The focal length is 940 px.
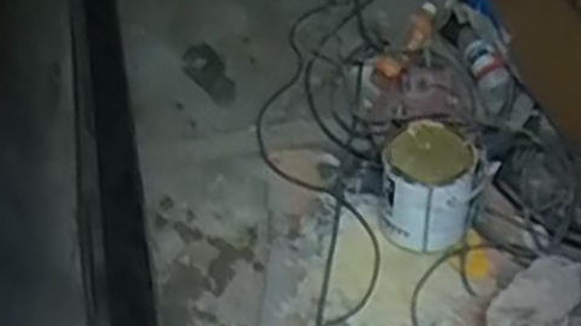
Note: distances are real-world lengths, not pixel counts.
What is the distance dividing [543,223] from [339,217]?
343 mm

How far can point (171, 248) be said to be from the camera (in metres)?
1.55

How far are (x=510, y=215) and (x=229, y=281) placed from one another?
0.49 metres

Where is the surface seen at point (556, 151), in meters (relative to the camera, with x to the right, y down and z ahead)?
(0.447, -0.019, 1.574)

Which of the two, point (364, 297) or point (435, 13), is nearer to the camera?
point (364, 297)

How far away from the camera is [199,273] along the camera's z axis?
5.008ft

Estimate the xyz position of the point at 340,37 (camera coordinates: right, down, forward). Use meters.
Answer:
(0.100, -0.252, 1.892)

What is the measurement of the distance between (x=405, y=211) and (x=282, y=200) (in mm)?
232

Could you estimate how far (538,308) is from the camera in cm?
140.1

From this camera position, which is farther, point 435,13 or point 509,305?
point 435,13

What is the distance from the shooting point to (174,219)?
1592 millimetres

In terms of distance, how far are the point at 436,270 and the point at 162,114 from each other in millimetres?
594

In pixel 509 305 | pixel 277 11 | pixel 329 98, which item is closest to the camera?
pixel 509 305

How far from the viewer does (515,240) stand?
1.55 metres

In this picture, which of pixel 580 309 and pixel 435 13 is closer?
pixel 580 309

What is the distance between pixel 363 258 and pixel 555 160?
363mm

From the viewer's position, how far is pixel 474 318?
1459 mm

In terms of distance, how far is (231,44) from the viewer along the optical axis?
1.88 metres

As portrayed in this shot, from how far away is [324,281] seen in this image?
4.902ft

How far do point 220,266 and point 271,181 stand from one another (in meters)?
0.20

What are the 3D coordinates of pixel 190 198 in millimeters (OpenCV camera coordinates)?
(-176, 62, 1639)

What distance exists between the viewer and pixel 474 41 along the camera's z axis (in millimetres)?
1826

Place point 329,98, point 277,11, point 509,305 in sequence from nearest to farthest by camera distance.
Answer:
1. point 509,305
2. point 329,98
3. point 277,11
